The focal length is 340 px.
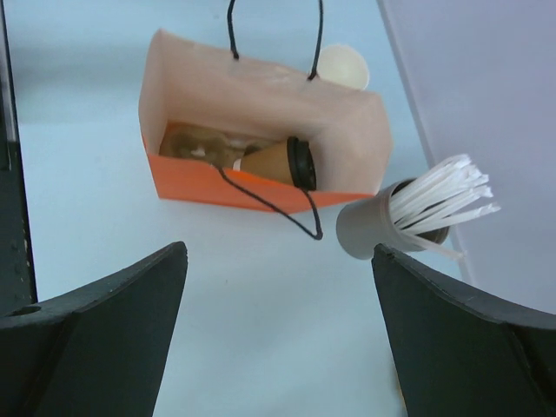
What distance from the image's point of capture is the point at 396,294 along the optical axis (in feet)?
0.39

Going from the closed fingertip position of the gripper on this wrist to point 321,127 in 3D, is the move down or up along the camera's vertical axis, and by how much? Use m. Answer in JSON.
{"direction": "up", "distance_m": 0.124}

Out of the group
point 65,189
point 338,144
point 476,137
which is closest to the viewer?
point 338,144

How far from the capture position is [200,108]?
434 millimetres

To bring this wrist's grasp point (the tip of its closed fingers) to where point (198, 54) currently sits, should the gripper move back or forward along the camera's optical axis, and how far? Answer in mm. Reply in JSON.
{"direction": "forward", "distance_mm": 162}

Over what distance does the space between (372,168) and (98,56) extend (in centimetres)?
46.7

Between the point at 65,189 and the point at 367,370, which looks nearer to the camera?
the point at 65,189

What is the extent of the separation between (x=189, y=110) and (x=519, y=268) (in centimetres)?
60.3

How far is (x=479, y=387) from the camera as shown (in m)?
0.07

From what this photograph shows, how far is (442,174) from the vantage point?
0.46m

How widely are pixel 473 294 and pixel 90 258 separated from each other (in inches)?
19.61

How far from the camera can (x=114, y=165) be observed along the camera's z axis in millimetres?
507

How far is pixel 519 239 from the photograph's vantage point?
580 millimetres

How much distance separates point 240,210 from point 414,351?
464 mm

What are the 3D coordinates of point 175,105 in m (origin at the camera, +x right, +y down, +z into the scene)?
(-0.136, -0.135, 0.435)

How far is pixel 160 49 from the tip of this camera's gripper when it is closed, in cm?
24.8

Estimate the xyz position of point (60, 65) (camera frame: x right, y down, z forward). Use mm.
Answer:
(-339, -222, 514)

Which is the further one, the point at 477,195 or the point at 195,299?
the point at 195,299

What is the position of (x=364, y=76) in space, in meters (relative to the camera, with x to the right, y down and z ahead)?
(0.128, -0.207, 0.523)

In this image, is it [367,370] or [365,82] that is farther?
[367,370]

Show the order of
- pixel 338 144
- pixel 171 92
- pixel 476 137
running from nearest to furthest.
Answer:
pixel 171 92 → pixel 338 144 → pixel 476 137

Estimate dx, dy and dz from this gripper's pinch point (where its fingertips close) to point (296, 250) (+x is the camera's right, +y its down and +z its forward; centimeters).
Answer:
(2.6, 4.9, 41.8)

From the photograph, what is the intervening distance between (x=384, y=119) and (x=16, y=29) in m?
0.56

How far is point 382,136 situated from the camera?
35.4cm

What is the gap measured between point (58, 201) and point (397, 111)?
632mm

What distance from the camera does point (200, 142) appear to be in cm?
52.1

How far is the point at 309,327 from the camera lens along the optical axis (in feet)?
1.79
